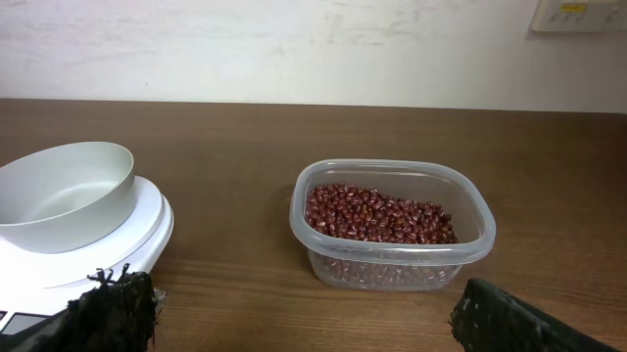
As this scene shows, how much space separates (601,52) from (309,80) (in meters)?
0.50

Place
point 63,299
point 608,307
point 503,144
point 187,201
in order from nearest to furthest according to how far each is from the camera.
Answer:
point 63,299 < point 608,307 < point 187,201 < point 503,144

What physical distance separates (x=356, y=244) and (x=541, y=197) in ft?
0.99

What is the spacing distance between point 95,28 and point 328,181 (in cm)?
53.9

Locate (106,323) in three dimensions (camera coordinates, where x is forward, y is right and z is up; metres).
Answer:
(0.076, -0.049, -0.036)

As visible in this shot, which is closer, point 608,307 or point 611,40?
point 608,307

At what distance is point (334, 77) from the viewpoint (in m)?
0.59

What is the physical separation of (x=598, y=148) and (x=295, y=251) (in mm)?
509

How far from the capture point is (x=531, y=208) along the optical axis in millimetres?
372

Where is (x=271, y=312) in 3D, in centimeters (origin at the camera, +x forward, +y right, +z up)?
(26.4, -3.2, -11.4)

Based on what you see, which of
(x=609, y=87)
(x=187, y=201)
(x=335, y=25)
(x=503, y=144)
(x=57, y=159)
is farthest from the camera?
(x=609, y=87)

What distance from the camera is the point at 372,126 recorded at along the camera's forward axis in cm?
54.6

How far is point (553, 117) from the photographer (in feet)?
1.91

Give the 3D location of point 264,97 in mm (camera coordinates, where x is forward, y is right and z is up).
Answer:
(616, -91, 152)

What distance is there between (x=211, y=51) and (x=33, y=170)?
1.176ft

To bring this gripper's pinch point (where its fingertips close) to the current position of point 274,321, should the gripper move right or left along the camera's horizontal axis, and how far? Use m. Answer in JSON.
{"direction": "left", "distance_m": 0.029}

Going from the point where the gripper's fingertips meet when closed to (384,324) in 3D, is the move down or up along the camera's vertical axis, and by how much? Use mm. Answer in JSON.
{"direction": "down", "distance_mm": 85}

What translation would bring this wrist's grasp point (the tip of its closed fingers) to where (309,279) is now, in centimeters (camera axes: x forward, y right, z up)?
(19.6, -0.1, -6.0)

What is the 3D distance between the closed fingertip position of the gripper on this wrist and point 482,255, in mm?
182

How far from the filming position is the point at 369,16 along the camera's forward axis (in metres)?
0.53

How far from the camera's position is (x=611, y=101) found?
58.7 centimetres

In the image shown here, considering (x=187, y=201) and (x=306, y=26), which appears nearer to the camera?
(x=187, y=201)

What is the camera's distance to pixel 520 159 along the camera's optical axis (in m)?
0.46

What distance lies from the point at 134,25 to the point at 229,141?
0.28 m

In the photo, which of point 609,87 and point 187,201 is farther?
point 609,87

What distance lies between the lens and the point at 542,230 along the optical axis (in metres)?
0.34

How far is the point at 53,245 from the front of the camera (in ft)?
0.82
